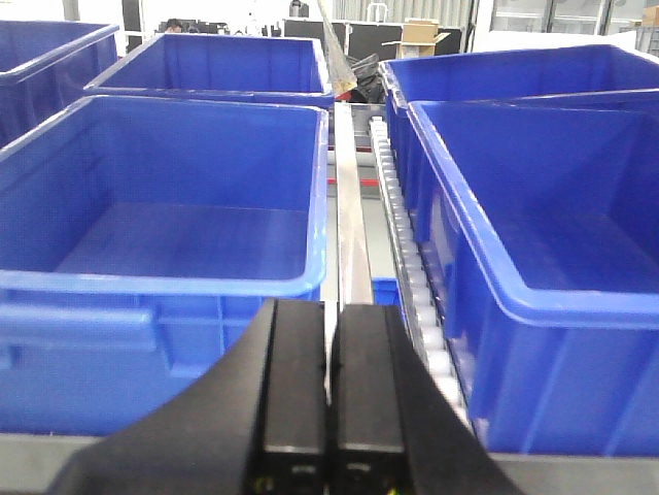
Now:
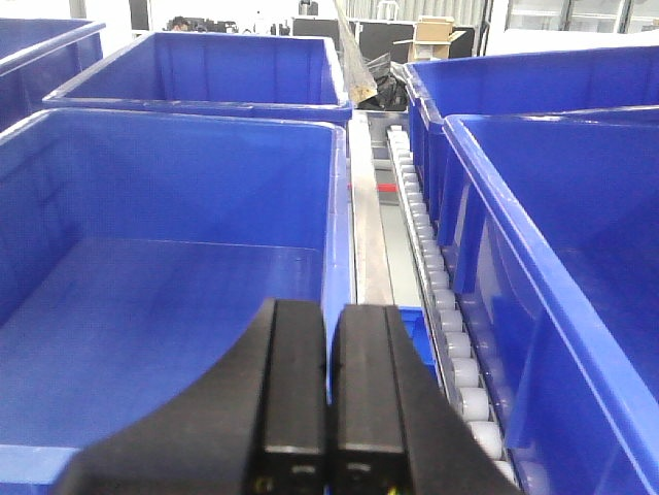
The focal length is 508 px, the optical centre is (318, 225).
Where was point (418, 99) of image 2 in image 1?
[390, 90]
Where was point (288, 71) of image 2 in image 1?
[281, 68]
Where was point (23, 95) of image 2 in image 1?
[56, 87]
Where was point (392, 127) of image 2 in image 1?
[374, 118]
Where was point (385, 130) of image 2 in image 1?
[367, 120]
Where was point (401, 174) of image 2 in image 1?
[379, 156]
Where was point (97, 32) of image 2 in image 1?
[112, 34]
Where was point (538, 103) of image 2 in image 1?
[497, 92]
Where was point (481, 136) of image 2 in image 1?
[435, 117]
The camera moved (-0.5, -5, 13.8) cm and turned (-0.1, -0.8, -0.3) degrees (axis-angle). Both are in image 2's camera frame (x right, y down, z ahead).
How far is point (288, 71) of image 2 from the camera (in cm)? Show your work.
In image 1: (281, 68)
Lens distortion: small
With the camera's turn undone = (281, 68) rotated by (0.1, 0.8, 0.3) degrees = (289, 67)
Shift in y = 67 - 71 = -4 px, too small to triangulate
Depth by eye ≈ 102.8 cm
